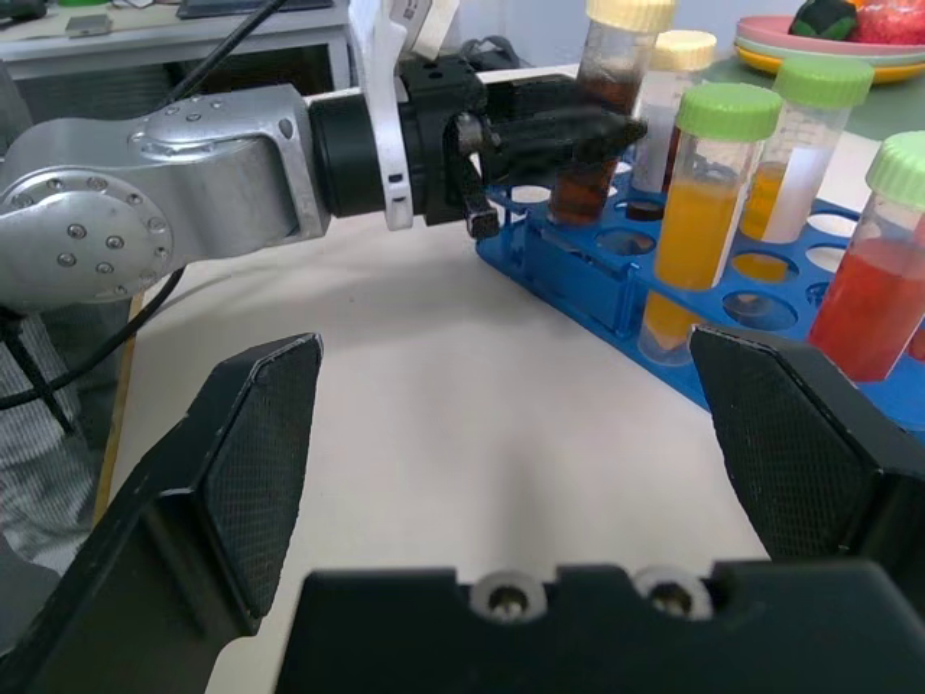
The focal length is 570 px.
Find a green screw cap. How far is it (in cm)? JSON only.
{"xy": [717, 112], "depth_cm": 18.8}
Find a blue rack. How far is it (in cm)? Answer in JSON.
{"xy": [593, 273], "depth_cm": 26.0}
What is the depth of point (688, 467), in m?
0.213
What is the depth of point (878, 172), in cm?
15.9
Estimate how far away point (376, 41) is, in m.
0.199
